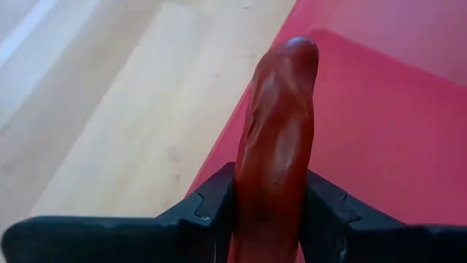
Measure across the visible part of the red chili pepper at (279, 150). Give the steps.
Actual size ≈ 2.4 cm
Opposite edges: (239, 145), (309, 155)
Size in pixels = √((309 - 239)² + (155 - 145)²) = 71 px
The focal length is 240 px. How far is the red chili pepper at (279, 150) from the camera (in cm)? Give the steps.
Depth = focal length · actual size / size in pixels = 240 · 2.4 / 71 = 8.1 cm
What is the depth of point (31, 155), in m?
0.151
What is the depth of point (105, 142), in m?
0.157
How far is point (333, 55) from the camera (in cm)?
19.2
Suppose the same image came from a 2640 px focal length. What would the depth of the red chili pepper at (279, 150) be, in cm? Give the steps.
Depth = focal length · actual size / size in pixels = 2640 · 2.4 / 71 = 89.2 cm
